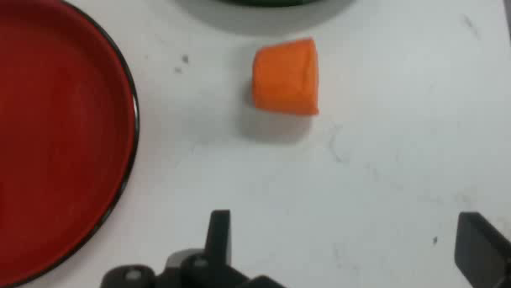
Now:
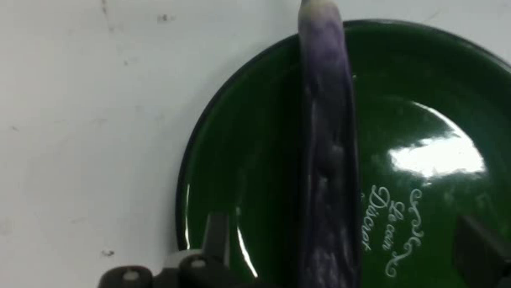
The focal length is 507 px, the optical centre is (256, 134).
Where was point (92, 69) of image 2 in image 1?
out of view
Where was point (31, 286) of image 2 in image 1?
out of view
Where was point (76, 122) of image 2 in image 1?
out of view
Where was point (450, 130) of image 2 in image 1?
out of view
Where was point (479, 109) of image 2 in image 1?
out of view
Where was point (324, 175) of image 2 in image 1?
out of view
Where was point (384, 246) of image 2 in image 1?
out of view
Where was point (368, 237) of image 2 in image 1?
out of view
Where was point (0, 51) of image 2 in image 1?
out of view
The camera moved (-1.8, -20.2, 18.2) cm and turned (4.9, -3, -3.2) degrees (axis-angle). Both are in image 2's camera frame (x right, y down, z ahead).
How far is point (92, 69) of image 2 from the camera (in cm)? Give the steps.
In image 1: out of view, so can't triangulate
Estimated depth ≈ 34.1 cm
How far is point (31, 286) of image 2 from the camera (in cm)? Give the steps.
In image 1: out of view, so can't triangulate
Estimated depth ≈ 29.5 cm
